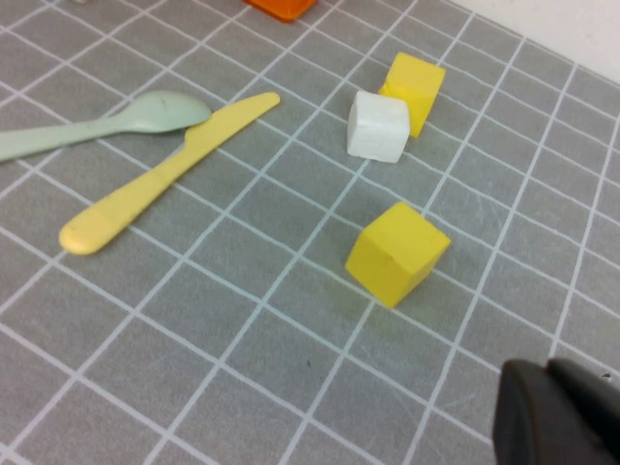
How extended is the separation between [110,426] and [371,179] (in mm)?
211

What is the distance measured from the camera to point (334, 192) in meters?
0.36

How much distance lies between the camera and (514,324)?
1.087 feet

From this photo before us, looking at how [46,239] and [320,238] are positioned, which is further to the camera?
[320,238]

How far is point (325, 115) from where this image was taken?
0.40 metres

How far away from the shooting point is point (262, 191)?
349 millimetres

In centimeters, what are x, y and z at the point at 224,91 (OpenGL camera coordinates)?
(-5.6, 10.3, -39.4)

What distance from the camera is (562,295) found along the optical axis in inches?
13.84

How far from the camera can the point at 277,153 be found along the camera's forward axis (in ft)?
1.21

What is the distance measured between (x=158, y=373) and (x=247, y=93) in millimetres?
207

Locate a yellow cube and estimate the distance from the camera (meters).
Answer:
[397,252], 0.297 meters

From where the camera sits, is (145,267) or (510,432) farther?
(145,267)

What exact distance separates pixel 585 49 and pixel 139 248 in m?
0.41

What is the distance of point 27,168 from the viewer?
0.32 meters

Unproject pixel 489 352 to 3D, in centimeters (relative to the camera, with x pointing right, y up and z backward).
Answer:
(9.7, -5.7, -31.7)

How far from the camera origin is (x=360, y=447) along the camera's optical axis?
0.27m

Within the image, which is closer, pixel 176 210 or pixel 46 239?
pixel 46 239

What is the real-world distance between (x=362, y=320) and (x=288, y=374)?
0.171 ft
